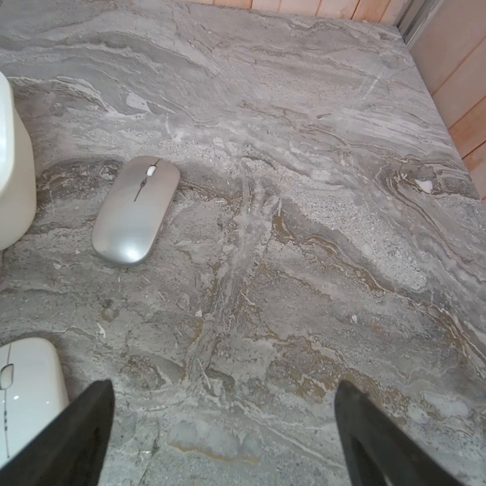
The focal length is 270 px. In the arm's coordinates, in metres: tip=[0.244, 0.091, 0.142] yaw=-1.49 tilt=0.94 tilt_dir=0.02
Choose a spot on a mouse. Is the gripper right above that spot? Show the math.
Mouse: at (13, 395)
Where the gripper would land: (211, 392)
Error right in the image ≈ -0.132 m
Error up in the image ≈ -0.002 m
Image right, in the arm's axes = (cos(yaw), sin(yaw)) = (cos(-1.49), sin(-1.49)) = (0.081, -0.997)
Image up, in the arm's axes = (-sin(yaw), cos(yaw)) = (0.997, 0.081)
Move = error right × image right + error up × image up = -0.132 × (0.081, -0.997) + (-0.002) × (0.997, 0.081) = (-0.013, 0.131) m
New position = tip + move = (0.244, 0.091) + (-0.013, 0.131) = (0.231, 0.222) m
Distance to move = √((-0.013)² + 0.131²) = 0.132 m
Lined up (within 0.02 m)? 0.132 ≥ 0.02, so no
